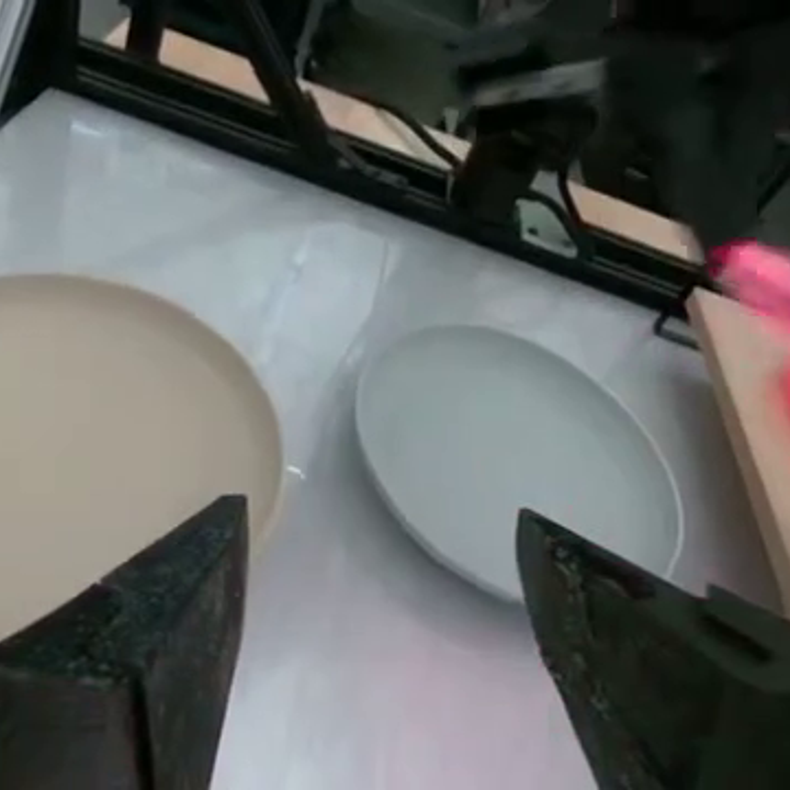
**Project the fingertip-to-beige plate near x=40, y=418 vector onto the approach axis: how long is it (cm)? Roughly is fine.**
Roughly 21 centimetres.

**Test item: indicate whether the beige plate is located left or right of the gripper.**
Left for the beige plate.

